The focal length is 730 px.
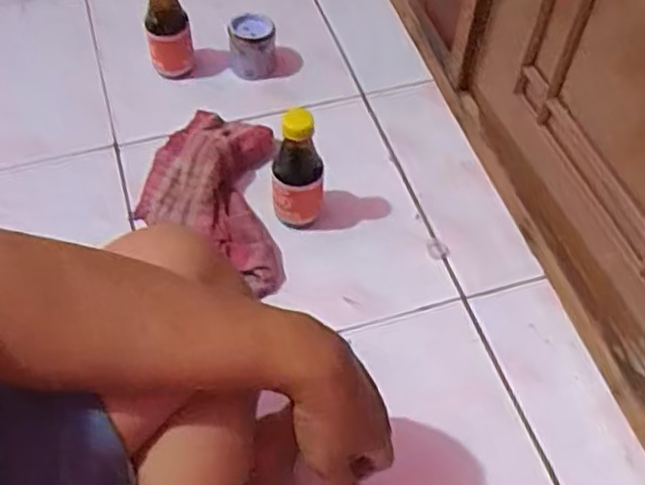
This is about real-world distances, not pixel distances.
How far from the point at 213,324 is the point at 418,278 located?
1.126 ft

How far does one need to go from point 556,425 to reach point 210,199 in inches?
16.15

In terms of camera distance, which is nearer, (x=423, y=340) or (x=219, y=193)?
(x=423, y=340)

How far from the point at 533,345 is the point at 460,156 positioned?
0.756ft

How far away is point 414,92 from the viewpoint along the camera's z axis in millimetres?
913

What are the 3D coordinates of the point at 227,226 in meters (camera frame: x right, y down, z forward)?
(-0.100, -0.017, 0.765)

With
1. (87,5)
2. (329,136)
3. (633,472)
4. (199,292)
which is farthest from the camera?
(87,5)

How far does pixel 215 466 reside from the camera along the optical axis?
0.482 metres

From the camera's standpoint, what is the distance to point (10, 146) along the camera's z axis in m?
0.934

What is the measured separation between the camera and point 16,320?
0.421 metres

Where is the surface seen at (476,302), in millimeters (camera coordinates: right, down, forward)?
(155, 60, 742)

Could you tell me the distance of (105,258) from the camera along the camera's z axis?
0.462 m

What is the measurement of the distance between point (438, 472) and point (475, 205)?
29.7 cm

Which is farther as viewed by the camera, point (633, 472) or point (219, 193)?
point (219, 193)

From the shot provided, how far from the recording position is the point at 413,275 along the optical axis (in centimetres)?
75.0

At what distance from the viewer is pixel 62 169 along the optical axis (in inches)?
35.46

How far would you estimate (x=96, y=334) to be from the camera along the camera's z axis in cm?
43.4

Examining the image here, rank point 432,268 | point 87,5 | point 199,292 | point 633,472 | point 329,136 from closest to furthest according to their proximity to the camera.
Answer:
point 199,292
point 633,472
point 432,268
point 329,136
point 87,5

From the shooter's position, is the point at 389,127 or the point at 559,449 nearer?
the point at 559,449

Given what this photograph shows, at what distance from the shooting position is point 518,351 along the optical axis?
0.717m

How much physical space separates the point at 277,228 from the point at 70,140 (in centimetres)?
30.1

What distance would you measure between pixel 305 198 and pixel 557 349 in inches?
11.31

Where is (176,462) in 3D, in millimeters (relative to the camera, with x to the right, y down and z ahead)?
(-94, 141, 471)
